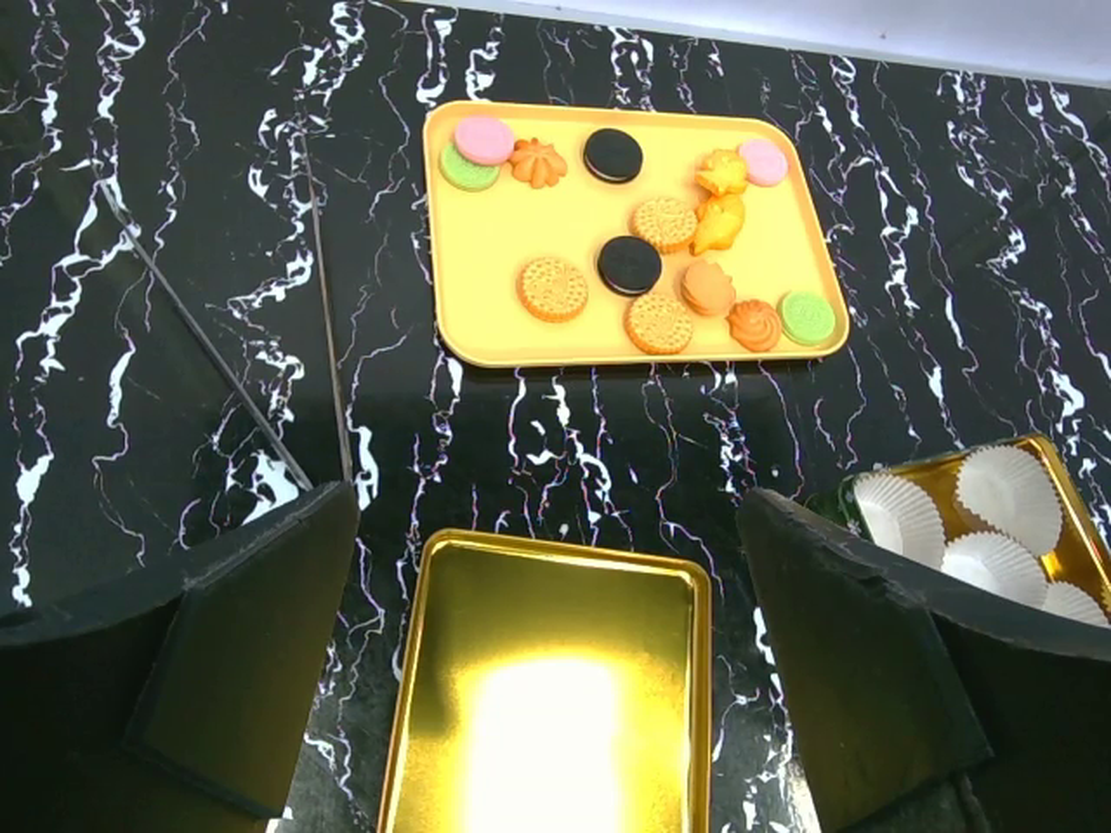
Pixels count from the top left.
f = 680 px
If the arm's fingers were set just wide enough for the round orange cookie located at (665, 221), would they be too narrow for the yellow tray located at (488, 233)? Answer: yes
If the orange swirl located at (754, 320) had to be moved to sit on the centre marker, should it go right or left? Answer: left
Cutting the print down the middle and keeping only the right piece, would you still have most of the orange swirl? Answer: yes
